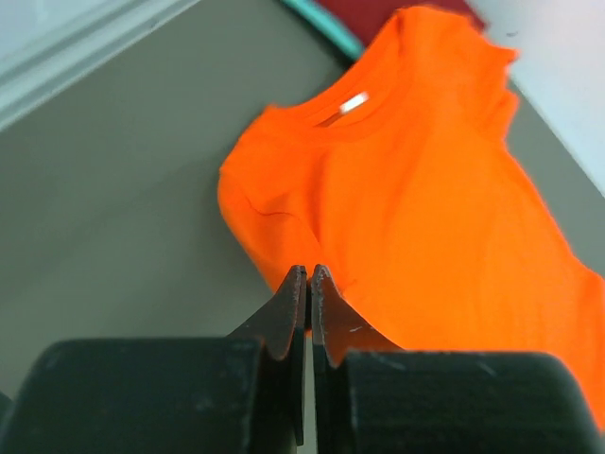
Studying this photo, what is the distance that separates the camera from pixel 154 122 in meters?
0.338

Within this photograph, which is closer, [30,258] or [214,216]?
[30,258]

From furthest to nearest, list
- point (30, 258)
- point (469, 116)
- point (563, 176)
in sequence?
point (563, 176)
point (469, 116)
point (30, 258)

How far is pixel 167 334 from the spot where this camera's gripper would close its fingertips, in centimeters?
20.9

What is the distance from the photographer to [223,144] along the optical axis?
0.361 meters

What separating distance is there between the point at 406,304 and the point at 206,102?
11.82 inches

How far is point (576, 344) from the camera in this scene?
20.61 inches

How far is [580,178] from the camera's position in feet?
2.024

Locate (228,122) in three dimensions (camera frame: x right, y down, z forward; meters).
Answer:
(-0.079, -0.105, 0.368)

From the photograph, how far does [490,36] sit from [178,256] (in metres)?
0.565

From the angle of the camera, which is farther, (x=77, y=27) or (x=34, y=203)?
(x=77, y=27)

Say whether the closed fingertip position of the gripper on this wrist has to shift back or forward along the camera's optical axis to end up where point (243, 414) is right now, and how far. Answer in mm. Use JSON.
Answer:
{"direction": "back", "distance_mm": 118}

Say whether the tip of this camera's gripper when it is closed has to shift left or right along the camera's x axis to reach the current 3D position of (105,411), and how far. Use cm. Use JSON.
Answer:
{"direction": "left", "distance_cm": 1.8}

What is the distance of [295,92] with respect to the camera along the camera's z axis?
0.408 meters

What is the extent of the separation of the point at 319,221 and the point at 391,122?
158 millimetres

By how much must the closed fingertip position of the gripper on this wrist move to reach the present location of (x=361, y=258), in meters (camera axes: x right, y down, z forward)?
(0.057, 0.014, 0.245)

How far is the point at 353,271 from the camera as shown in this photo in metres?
0.387

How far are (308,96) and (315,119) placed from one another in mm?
39

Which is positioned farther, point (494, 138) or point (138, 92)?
point (494, 138)

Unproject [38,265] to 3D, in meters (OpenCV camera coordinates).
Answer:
(-0.206, 0.029, 0.280)

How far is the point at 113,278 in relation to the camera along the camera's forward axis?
29.9cm

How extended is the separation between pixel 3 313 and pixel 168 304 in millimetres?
114

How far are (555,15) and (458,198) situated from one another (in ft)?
0.953

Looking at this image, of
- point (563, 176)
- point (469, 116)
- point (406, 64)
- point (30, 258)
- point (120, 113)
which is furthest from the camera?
point (563, 176)

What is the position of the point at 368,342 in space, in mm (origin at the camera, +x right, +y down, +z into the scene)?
(13, 24, 78)

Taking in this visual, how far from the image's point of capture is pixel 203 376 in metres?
0.032

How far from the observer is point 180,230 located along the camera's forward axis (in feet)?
1.077
